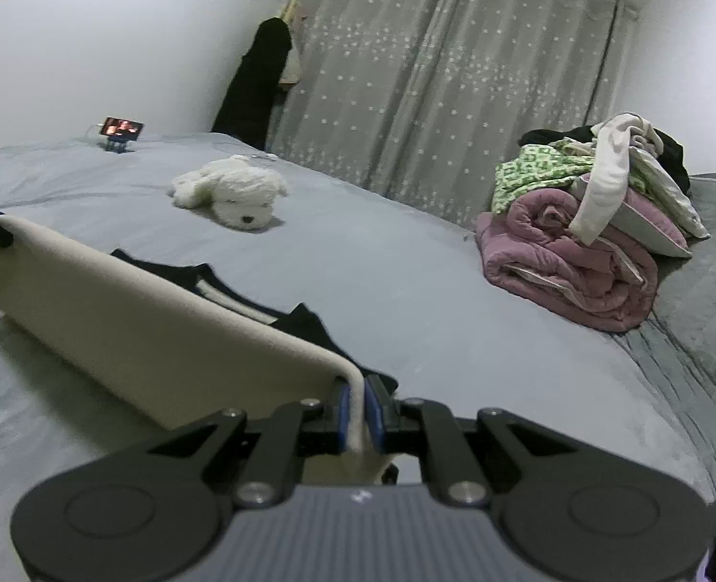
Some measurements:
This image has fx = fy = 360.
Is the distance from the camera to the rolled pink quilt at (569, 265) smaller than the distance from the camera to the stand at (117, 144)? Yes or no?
yes
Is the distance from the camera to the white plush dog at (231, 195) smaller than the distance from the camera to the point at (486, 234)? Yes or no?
yes
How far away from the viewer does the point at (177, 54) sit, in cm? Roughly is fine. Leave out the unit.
157
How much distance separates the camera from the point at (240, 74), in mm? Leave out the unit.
2146
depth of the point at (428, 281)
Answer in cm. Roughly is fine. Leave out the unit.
69
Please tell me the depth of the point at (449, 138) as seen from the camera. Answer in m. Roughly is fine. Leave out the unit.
2.17
